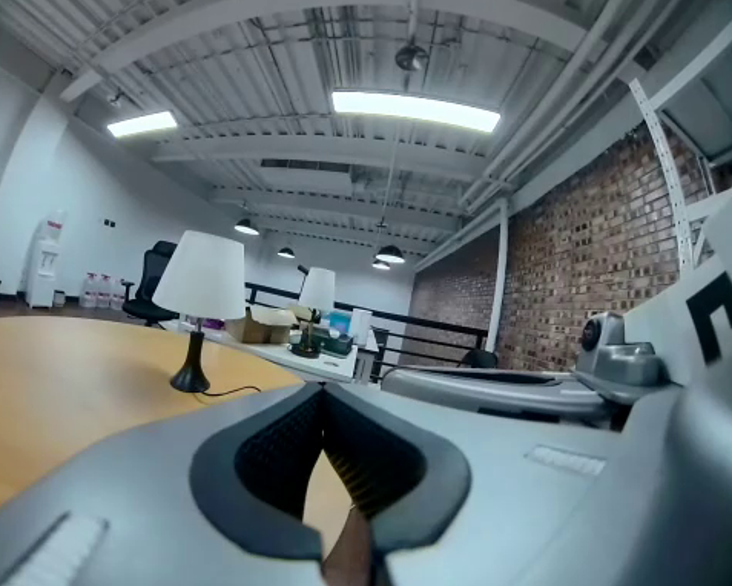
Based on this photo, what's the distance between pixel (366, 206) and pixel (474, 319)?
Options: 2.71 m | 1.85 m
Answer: 2.71 m
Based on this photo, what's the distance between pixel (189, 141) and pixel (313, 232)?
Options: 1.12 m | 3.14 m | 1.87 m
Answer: 3.14 m
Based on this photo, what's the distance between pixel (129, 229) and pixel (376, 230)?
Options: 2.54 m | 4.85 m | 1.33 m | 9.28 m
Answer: 4.85 m
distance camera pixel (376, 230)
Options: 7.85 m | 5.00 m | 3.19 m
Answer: 5.00 m
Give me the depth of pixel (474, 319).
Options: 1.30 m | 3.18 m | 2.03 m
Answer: 3.18 m
